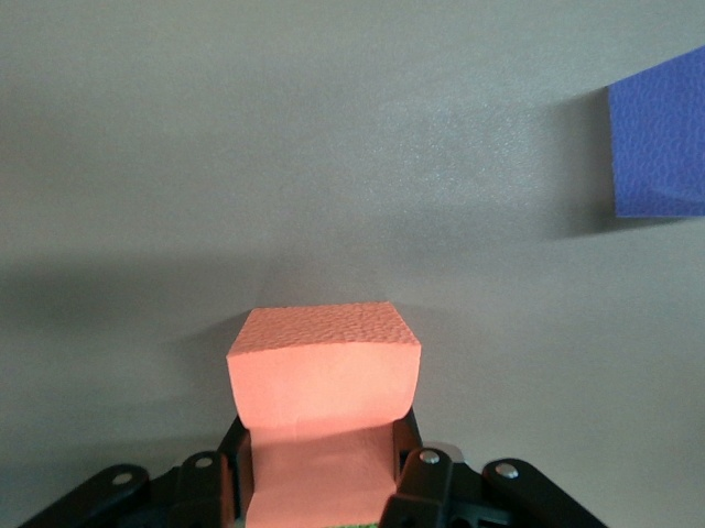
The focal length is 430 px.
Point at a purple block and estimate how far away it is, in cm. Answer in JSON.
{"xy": [657, 105], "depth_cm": 16.5}
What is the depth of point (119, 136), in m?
0.17
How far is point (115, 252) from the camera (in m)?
0.18
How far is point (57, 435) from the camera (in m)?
0.19
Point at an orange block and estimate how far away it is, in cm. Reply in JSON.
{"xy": [324, 376], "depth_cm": 13.2}
